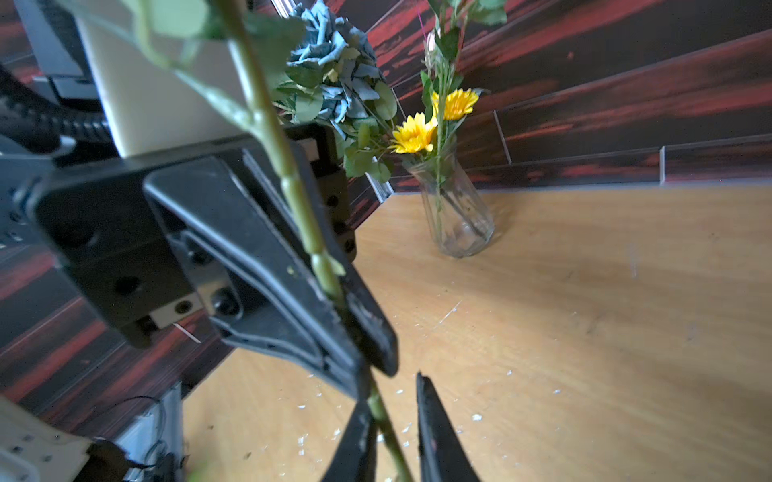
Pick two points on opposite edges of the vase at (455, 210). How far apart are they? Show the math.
Real span ≈ 17.5 cm
Edges: (434, 155), (472, 255)
Apparent span = √((472 - 434)² + (255 - 155)²) = 107 px
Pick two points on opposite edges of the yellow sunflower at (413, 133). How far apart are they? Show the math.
Real span ≈ 6.3 cm
Edges: (392, 133), (434, 133)
Apparent span = 434 - 392 = 42 px
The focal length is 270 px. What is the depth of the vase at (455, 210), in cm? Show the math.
Depth = focal length · real span / apparent span = 270 · 17.5 / 107 = 44.2 cm
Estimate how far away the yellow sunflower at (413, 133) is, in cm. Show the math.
Depth = focal length · real span / apparent span = 270 · 6.3 / 42 = 40.5 cm
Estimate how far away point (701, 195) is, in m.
0.348
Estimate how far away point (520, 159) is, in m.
0.529
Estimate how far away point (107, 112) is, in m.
0.087
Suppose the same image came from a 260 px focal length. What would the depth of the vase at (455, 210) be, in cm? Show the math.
Depth = focal length · real span / apparent span = 260 · 17.5 / 107 = 42.5 cm
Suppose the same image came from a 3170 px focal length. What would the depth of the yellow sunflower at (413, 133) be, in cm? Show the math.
Depth = focal length · real span / apparent span = 3170 · 6.3 / 42 = 475.5 cm
